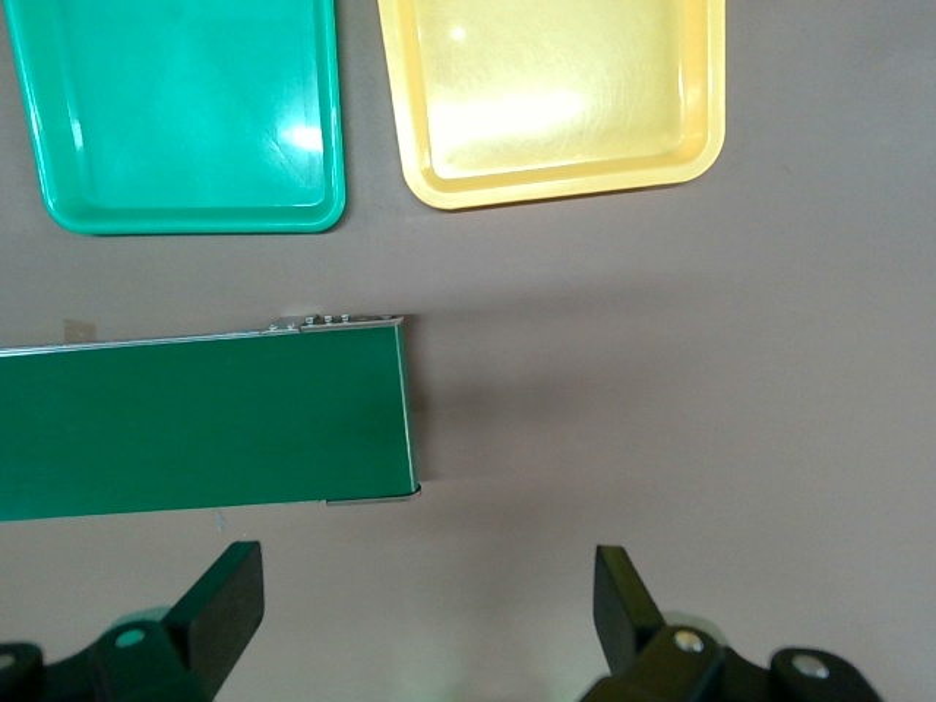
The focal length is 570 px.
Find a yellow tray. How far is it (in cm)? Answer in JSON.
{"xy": [528, 98], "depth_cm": 47.4}
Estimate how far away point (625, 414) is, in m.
0.548
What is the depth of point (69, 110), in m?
0.472
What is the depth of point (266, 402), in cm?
47.0
